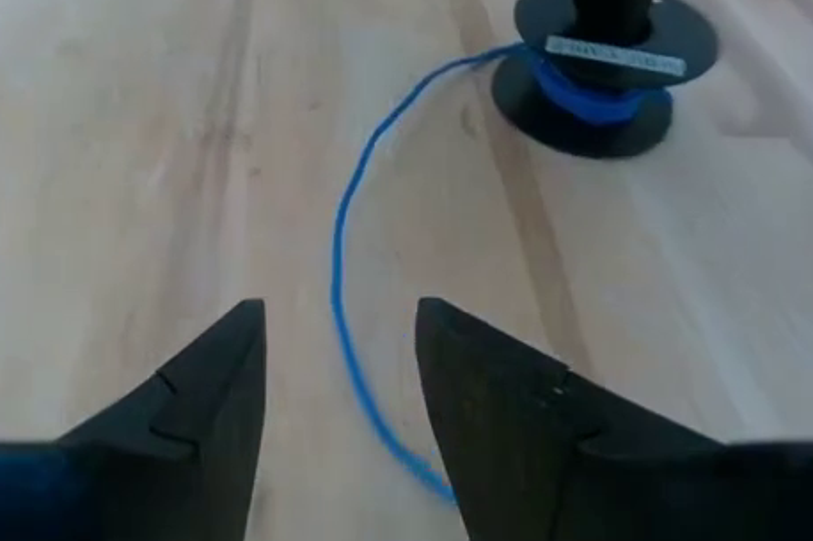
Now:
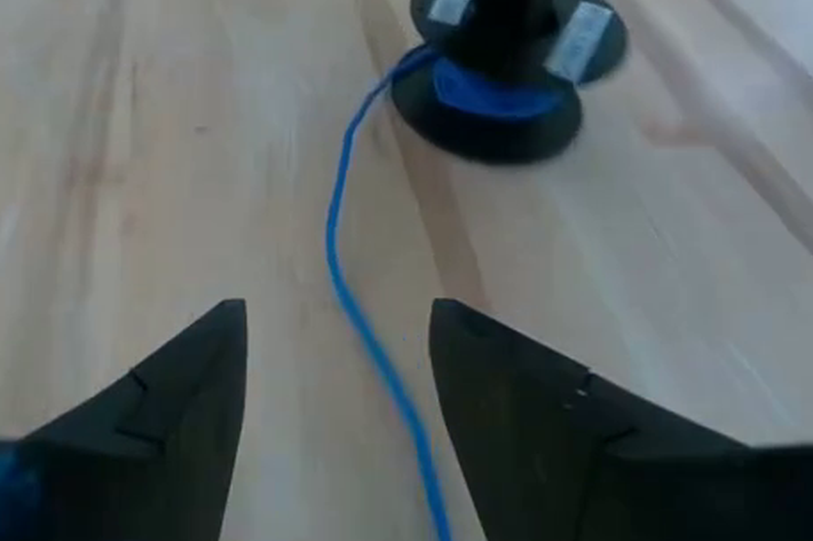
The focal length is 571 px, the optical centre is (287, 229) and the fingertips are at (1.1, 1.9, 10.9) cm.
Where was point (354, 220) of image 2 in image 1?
[445, 194]
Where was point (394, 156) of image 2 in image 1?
[482, 138]
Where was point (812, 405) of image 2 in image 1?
out of view
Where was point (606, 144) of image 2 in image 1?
[691, 142]
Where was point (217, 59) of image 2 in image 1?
[329, 49]
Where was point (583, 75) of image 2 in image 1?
[674, 81]
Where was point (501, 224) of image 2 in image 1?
[586, 211]
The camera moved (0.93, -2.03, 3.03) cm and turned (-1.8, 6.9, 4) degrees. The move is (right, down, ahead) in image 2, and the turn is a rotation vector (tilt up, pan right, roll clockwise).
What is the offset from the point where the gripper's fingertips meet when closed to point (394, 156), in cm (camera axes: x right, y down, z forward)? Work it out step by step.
In image 1: (482, 138)
Lens distortion: small
Corrected for the turn = (482, 138) rotated by (1.8, -6.9, -4) degrees = (402, 112)
Parallax in y = 112 - 156 = -44 px
Pixels from centre = 112 - 229 = -117 px
Depth = (focal length · move down - pixels from centre · move ahead) / parallax = (571 · (-2.03) - (-117) · 3.03) / (-44) = (-1159.13 - (-354.51)) / (-44) = -804.62 / (-44) = 18.3 cm
Right of the camera = (x - centre x) · depth / focal length = (394 - 287) · 18.3 / 571 = 3.4 cm
Down from the camera = (y - centre y) · depth / focal length = (156 - 229) · 18.3 / 571 = -2.3 cm
Offset = (right, down, depth) - fingertips = (3.4, -2.3, 18.3) - (1.1, 1.9, 10.9) = (2.3, -4.2, 7.4) cm
Is that point where the fingertips would close? no
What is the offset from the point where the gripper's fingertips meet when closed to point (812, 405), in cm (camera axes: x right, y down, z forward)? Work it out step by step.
In image 1: out of view, so can't triangulate
Estimated depth ≈ 14.3 cm
Right of the camera ≈ 13.3 cm
Down from the camera ≈ 4.5 cm
Offset = (right, down, depth) - fingertips = (13.3, 4.5, 14.3) - (1.1, 1.9, 10.9) = (12.2, 2.6, 3.4) cm
Is that point where the fingertips would close? no
